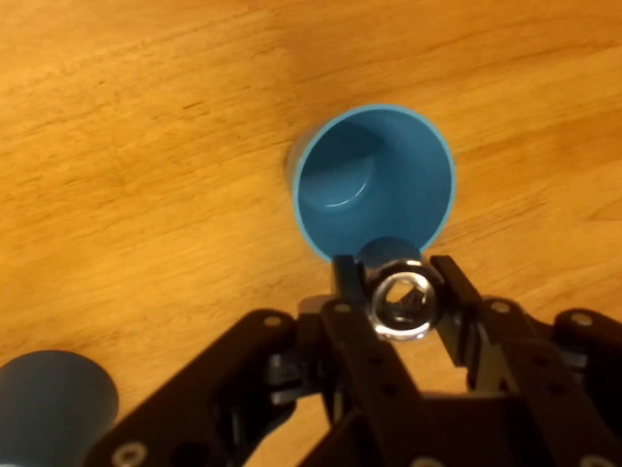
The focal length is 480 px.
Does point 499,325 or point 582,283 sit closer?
point 499,325

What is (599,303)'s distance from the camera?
35.5 centimetres

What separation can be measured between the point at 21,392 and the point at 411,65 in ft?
0.929

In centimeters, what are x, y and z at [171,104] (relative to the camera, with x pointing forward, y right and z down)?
(26.3, -7.7, -7.1)

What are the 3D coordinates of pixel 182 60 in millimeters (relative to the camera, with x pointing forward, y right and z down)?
(258, -69, -93)

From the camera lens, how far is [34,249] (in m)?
0.269

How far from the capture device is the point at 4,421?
23.4 centimetres

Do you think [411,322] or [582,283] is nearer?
[411,322]

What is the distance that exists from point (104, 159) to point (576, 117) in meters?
0.295

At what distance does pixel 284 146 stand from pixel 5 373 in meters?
0.207

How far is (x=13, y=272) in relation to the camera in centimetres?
27.0

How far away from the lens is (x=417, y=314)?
15.0 centimetres

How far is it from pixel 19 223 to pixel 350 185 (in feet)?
0.615

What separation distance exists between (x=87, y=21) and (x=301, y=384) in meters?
0.223

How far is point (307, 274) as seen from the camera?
305 mm

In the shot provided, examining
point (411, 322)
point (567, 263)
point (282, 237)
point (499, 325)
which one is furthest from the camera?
point (567, 263)

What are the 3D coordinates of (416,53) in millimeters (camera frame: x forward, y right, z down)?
(281, 63, -106)

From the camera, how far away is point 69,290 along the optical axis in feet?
0.916

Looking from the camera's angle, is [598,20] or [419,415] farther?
[598,20]

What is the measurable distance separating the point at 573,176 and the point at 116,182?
0.962 ft

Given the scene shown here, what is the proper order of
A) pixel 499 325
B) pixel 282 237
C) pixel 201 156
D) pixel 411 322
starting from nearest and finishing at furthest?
1. pixel 499 325
2. pixel 411 322
3. pixel 201 156
4. pixel 282 237

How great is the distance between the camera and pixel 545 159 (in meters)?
0.316

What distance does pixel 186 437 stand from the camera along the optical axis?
0.082 meters
